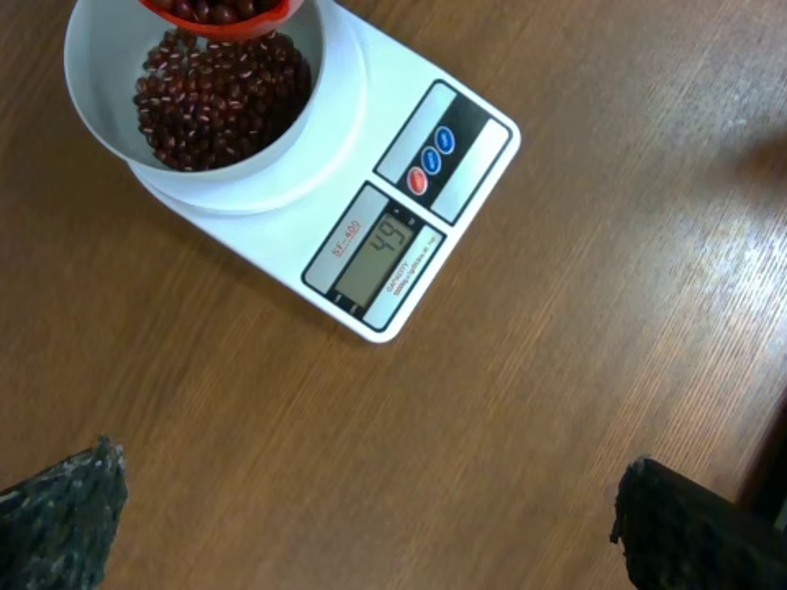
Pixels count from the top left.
Is the grey LCD display still farther away than 31 cm along the line the tool tip is pointing?
[A] Yes [B] No
Answer: [B]
What's the left-right separation from the fingertips to the white bowl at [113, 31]?
[A] left: 13.2 cm [B] right: 13.2 cm
Answer: [A]
In a straight line, how far is the scale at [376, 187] from the fingertips?
[A] 22.7 cm [B] 41.8 cm
Answer: [A]
